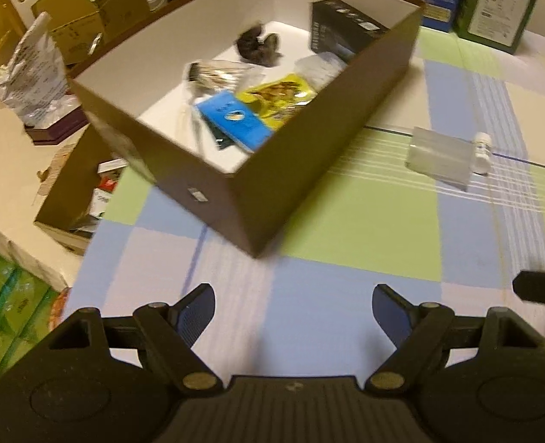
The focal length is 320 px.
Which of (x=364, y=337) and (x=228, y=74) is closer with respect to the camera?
(x=364, y=337)

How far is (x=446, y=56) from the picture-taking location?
1.325 feet

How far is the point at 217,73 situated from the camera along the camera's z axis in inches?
14.11

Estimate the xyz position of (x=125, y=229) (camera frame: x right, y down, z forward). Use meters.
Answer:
(-0.147, 0.008, 0.294)

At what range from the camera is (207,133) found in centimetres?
34.6

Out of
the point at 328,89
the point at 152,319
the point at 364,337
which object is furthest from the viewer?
the point at 364,337

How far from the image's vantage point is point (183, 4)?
31.3 cm

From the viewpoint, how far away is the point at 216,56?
1.358ft

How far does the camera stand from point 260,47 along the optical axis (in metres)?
0.37

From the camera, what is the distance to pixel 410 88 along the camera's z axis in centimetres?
36.8

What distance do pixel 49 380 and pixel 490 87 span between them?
0.55 metres

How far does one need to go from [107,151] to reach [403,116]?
62.8 centimetres

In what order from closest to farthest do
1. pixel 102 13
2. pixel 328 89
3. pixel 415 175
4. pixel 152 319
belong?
pixel 152 319 < pixel 328 89 < pixel 415 175 < pixel 102 13

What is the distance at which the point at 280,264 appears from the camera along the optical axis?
0.882 ft

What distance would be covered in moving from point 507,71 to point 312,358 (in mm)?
538

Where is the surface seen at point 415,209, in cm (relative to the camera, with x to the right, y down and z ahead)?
(13.8, -1.1, 28.7)

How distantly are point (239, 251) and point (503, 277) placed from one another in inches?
9.91

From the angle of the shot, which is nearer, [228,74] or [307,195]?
[307,195]

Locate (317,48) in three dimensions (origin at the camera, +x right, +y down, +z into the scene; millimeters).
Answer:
(60, -239, 392)

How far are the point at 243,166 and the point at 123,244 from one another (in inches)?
7.07

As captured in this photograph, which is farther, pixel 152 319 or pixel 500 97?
pixel 500 97

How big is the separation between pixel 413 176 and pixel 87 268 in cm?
34.3

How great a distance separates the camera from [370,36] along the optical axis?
0.30 metres
